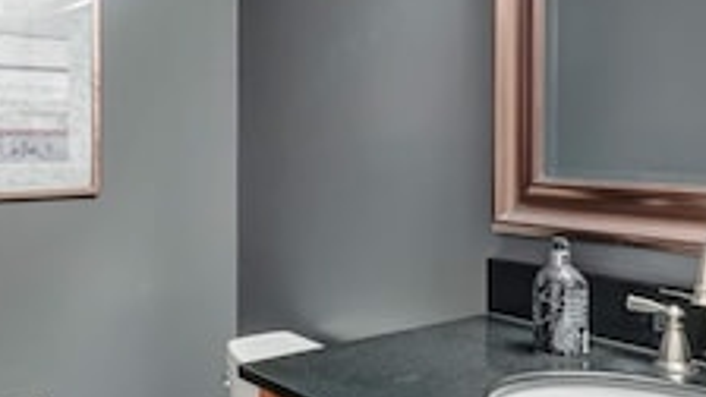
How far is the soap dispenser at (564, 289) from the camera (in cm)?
123.8
